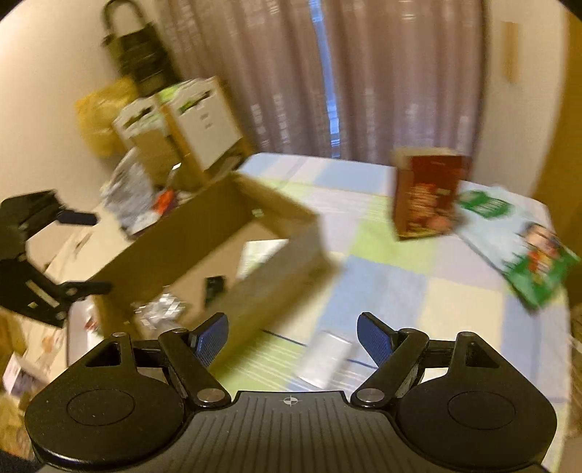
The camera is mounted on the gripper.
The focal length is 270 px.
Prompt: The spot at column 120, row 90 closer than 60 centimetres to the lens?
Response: no

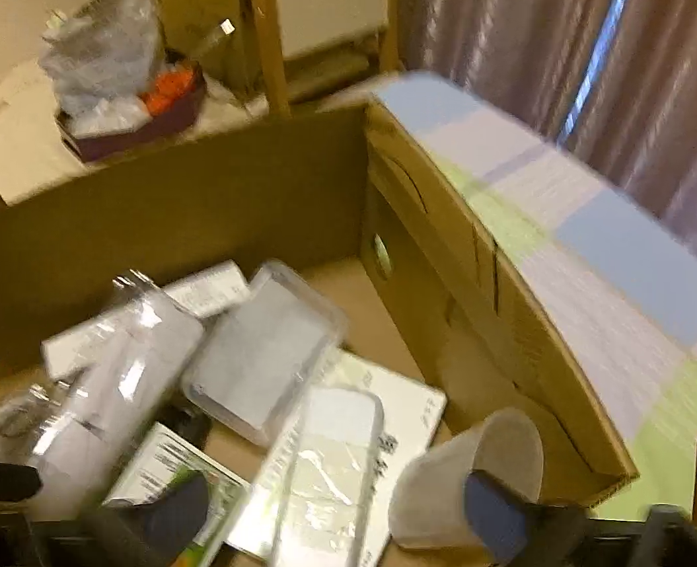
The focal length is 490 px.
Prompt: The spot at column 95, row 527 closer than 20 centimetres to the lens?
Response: yes

